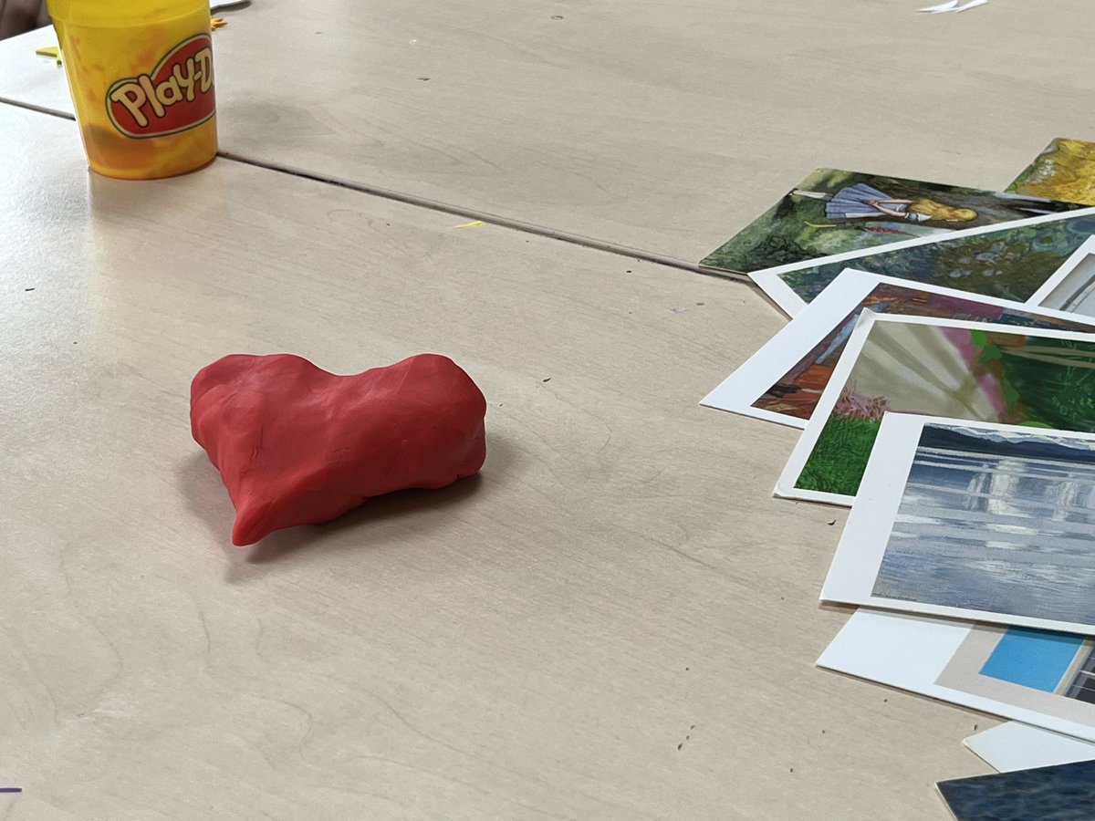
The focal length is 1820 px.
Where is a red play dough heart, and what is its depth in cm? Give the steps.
Position in the image: (330, 434)
Edges: (199, 443), (482, 423)
Span in pixels = √((482 - 199)² + (443 - 423)²) = 284 px
Actual span ≈ 7.8 cm
Depth = focal length · actual span / span in pixels = 1820 · 7.8 / 284 = 50.0 cm
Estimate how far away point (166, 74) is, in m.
0.66
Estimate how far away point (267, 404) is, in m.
0.51
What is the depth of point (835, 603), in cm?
47.4
